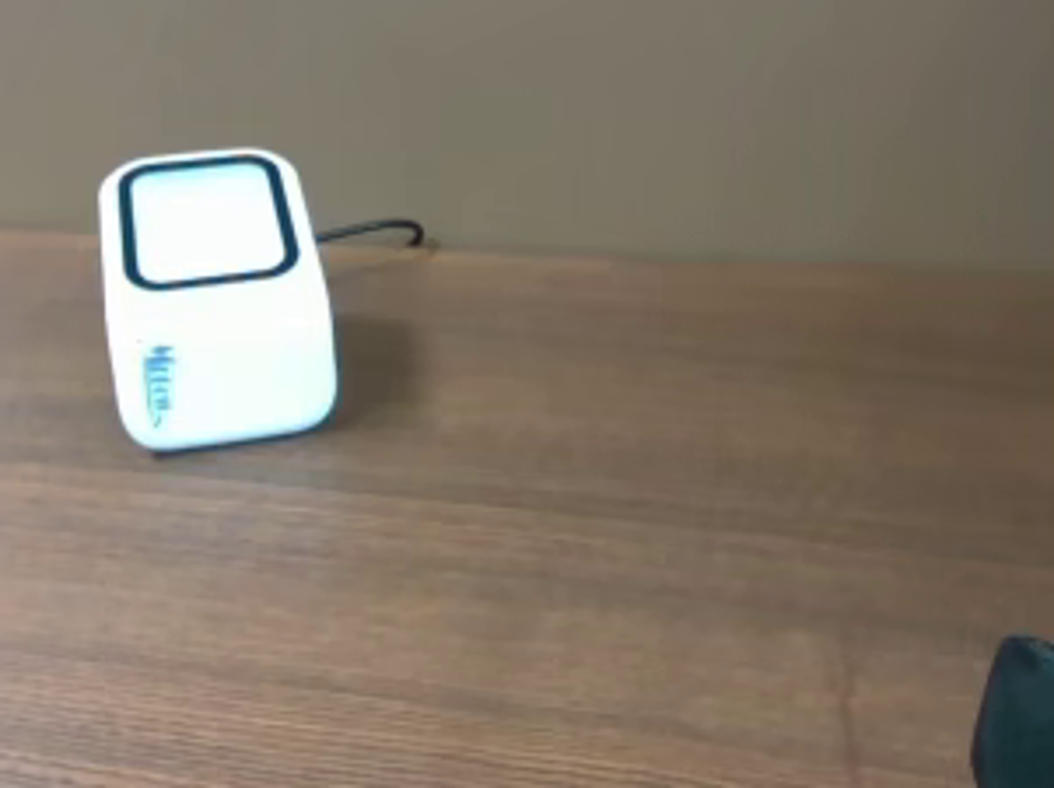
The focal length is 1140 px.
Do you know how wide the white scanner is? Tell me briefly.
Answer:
The white scanner: about 8.8 centimetres.
